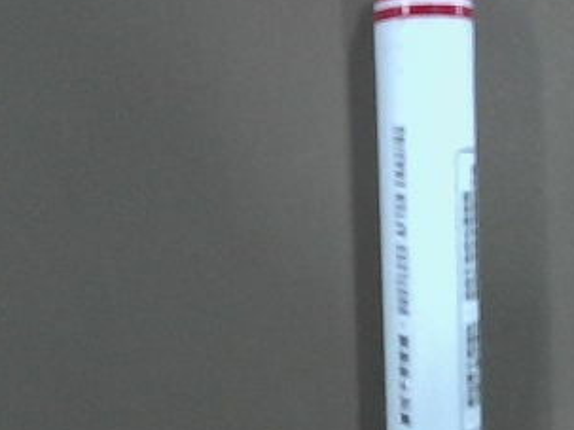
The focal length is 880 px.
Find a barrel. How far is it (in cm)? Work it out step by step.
Pixel: (429, 285)
Edges: (382, 293), (479, 292)
Size in pixels = sqrt((479 - 382)**2 + (293 - 292)**2) = 97 px
True size ~ 1.5 cm
Depth = focal length * true size / size in pixels = 880 * 1.5 / 97 = 13.6 cm
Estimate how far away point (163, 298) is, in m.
0.15
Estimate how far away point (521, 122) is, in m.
0.15
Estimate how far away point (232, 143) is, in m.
0.15
